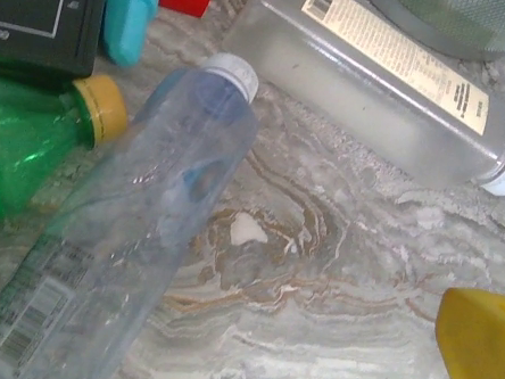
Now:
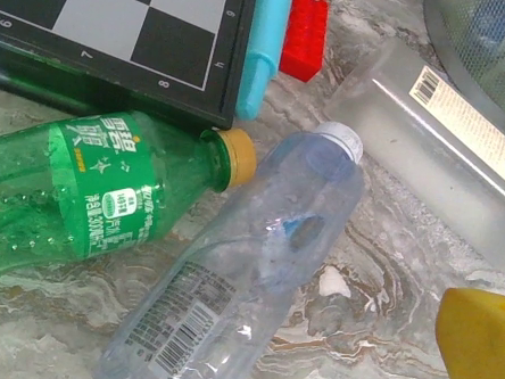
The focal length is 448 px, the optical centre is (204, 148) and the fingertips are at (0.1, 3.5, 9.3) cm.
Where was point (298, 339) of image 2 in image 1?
[210, 296]
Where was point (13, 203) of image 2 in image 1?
out of view
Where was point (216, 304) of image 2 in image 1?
[70, 277]
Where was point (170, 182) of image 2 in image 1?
[4, 146]
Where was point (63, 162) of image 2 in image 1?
out of view
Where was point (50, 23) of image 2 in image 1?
out of view
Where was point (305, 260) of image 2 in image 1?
[193, 211]
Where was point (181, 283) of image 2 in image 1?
[32, 260]
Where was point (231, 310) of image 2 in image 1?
[91, 281]
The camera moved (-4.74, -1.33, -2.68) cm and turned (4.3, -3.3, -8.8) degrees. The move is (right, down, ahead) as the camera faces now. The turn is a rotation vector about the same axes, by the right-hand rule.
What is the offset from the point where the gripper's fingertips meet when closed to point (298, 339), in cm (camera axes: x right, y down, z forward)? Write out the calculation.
Same point in image 1: (210, 296)
Lens distortion: small
Without the rotation = (210, 296) rotated by (-4.3, 3.3, 8.8) degrees = (210, 336)
Disparity in x = 210 - 298 = -88 px
Pixels from centre = 210 - 204 = 6 px
Depth = (focal length * move right - pixels from centre * move ahead) / disparity = (448 * (-4.74) - 6 * (-2.68)) / (-88) = (-2123.52 - (-16.08)) / (-88) = -2107.44 / (-88) = 23.9 cm
Right of the camera = (x - centre x) * depth / focal length = (298 - 204) * 23.9 / 448 = 5.0 cm
Down from the camera = (y - centre y) * depth / focal length = (339 - 148) * 23.9 / 448 = 10.2 cm
Offset = (right, down, depth) - fingertips = (5.0, 10.2, 23.9) - (0.1, 3.5, 9.3) = (4.9, 6.7, 14.6) cm
Between the fingers? no
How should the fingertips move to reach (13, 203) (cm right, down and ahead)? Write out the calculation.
Same point in image 1: out of view, so can't triangulate
Depth by eye: about 16.0 cm
Right of the camera = (x - centre x) * depth / focal length = (13 - 204) * 16.0 / 448 = -6.8 cm
Down from the camera = (y - centre y) * depth / focal length = (203 - 148) * 16.0 / 448 = 2.0 cm
Offset = (right, down, depth) - fingertips = (-6.8, 2.0, 16.0) - (0.1, 3.5, 9.3) = (-6.9, -1.5, 6.7) cm
Between the fingers? no
